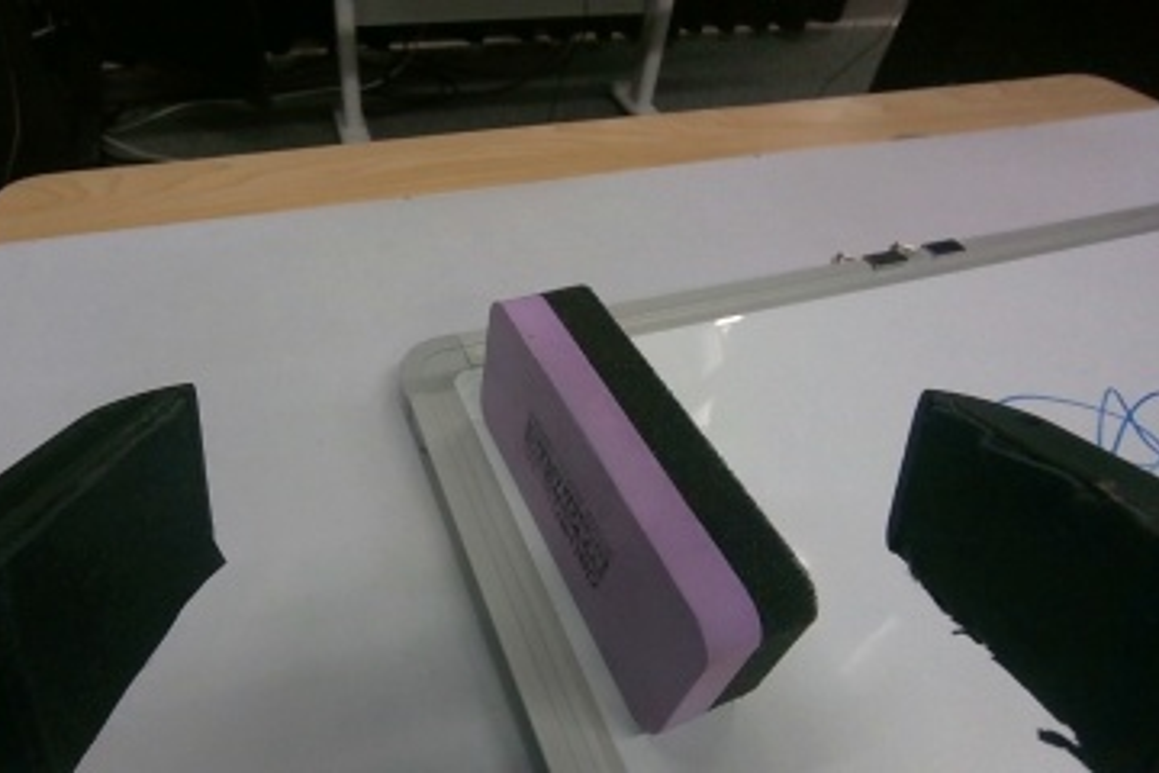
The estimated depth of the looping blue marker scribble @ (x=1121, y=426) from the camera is 0.242 meters.
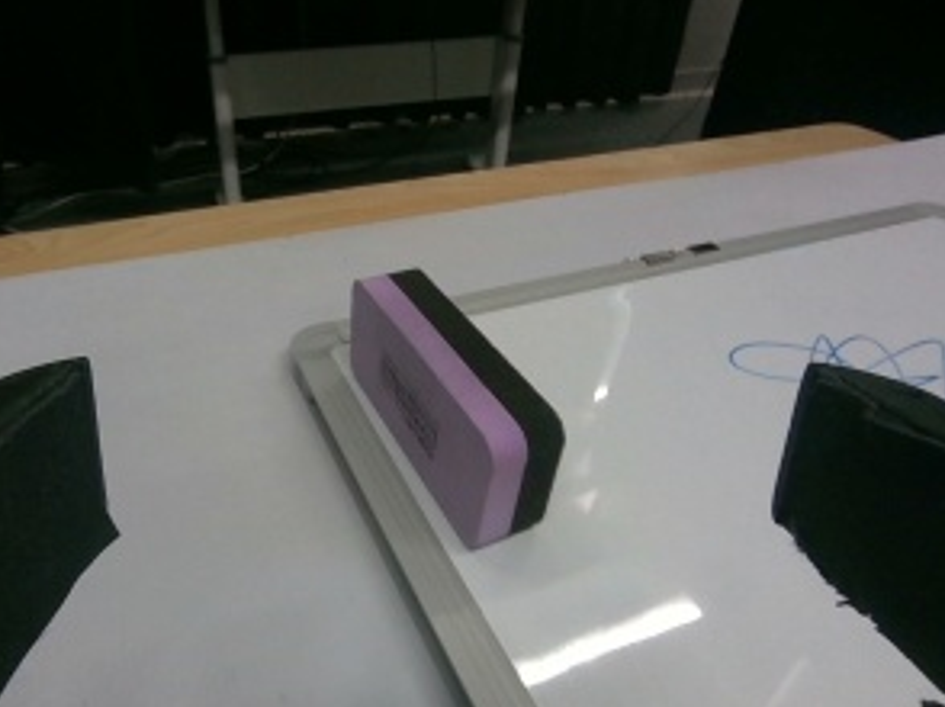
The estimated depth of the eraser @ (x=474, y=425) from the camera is 0.215 meters.
